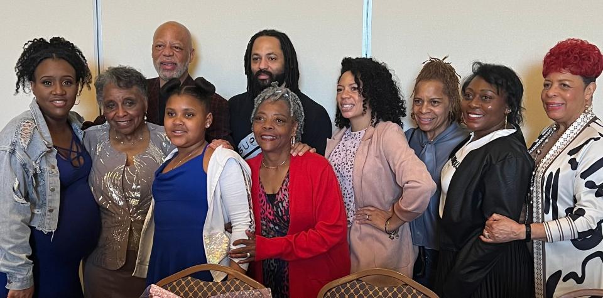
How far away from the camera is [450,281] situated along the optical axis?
2277 mm

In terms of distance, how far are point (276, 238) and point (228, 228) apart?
220mm

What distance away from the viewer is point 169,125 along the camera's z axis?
7.49ft

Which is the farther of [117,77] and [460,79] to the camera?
[460,79]

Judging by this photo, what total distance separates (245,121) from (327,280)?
1.05 meters

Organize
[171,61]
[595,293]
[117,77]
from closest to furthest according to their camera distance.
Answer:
[595,293]
[117,77]
[171,61]

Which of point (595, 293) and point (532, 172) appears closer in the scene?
point (595, 293)

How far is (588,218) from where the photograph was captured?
2088 millimetres

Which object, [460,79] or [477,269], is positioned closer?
[477,269]

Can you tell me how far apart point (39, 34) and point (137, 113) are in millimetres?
1960

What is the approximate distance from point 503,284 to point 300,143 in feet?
3.61

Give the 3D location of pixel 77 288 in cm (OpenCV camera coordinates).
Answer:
(-111, 69, 254)

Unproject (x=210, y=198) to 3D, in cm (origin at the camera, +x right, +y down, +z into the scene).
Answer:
(-38, 21, 216)

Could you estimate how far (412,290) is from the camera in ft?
6.10

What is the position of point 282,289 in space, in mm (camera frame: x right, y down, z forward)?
(-87, 659, 2406)

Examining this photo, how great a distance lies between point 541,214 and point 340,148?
98 centimetres

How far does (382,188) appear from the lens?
8.22 feet

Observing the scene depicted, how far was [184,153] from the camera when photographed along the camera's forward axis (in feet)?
7.65

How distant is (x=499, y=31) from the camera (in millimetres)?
3168

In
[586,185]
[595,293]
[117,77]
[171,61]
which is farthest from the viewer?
[171,61]

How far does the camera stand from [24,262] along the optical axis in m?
2.21

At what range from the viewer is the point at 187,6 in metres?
3.67

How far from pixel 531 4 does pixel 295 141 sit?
1760 mm
